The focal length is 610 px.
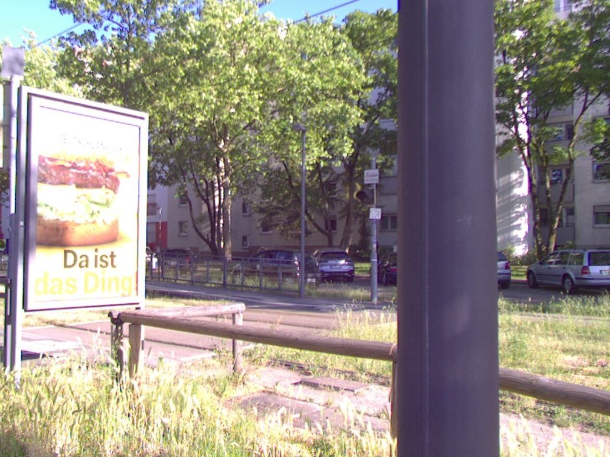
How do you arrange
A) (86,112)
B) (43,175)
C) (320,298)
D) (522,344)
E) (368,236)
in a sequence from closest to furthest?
(43,175) → (86,112) → (522,344) → (320,298) → (368,236)

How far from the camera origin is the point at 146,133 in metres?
6.17

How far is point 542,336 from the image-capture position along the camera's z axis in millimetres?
9729

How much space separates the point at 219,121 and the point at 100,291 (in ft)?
78.8

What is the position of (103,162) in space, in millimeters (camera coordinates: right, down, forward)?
(-1958, -626, 5705)

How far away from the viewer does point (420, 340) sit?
8756mm

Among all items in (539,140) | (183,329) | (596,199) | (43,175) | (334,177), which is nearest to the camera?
(43,175)

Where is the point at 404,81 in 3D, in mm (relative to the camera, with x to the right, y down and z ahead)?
(332, -491, 2155)

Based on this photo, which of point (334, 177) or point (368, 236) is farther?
point (334, 177)

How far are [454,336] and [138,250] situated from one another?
4.86 meters

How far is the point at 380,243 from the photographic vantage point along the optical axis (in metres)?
47.6

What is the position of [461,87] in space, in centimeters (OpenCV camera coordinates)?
(49, -44, 203)

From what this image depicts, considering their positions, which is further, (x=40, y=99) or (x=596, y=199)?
(x=596, y=199)

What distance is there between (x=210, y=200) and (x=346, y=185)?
12991 millimetres

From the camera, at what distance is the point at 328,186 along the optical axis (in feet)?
156

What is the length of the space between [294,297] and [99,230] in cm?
1132

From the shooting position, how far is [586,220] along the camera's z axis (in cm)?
4105

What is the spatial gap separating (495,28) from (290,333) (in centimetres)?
814

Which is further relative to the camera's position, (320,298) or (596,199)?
(596,199)

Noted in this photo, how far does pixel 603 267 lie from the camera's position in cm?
2029

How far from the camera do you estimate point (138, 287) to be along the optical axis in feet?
19.6

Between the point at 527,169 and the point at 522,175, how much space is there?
2.88 feet

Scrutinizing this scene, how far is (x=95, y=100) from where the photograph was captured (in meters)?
5.66
